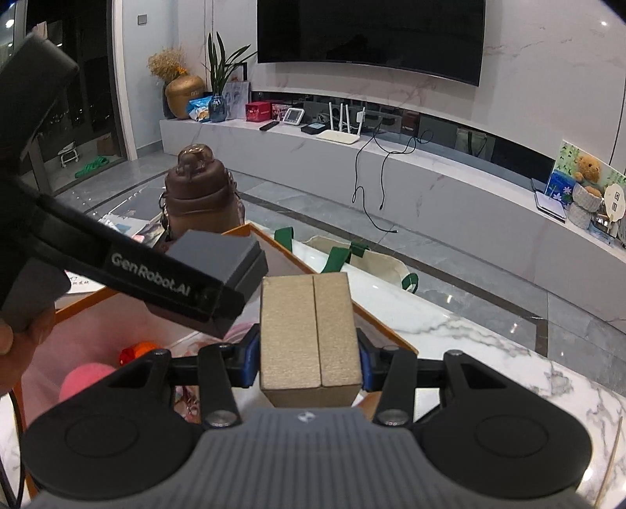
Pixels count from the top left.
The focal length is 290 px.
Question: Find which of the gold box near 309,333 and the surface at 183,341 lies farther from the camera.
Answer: The surface at 183,341

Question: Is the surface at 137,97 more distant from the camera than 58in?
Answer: Yes

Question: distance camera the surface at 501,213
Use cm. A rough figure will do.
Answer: Roughly 97cm

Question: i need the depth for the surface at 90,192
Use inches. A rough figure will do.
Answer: Roughly 68in

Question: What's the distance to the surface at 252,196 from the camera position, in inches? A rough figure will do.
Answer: Roughly 59in

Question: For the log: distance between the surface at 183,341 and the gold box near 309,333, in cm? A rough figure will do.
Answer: Roughly 26cm

